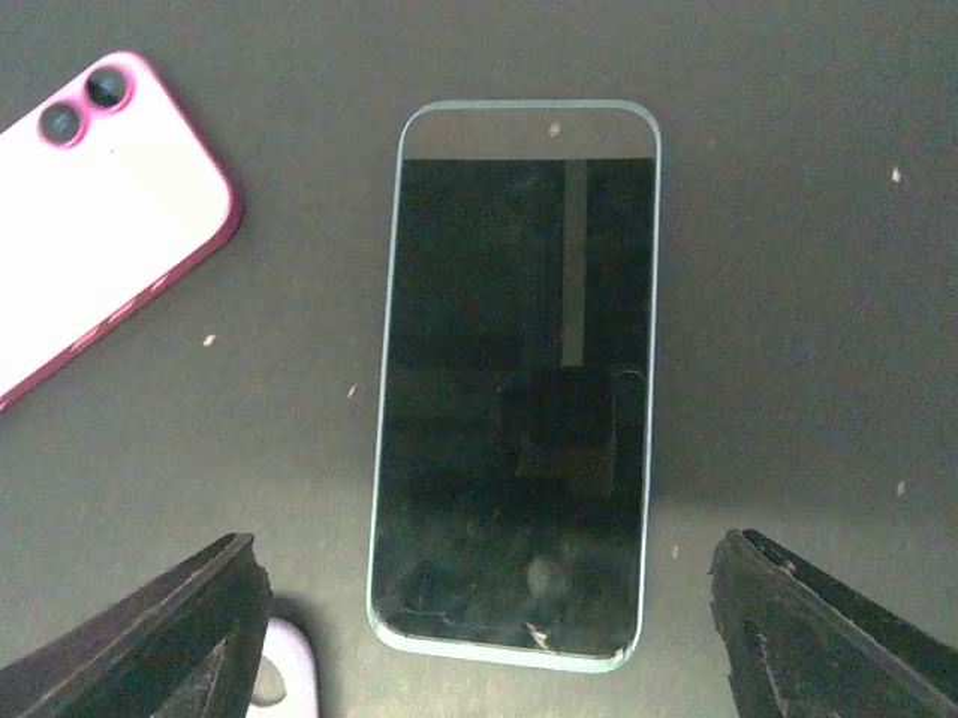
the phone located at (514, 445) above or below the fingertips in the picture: above
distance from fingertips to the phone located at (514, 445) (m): 0.062
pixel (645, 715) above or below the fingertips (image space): below
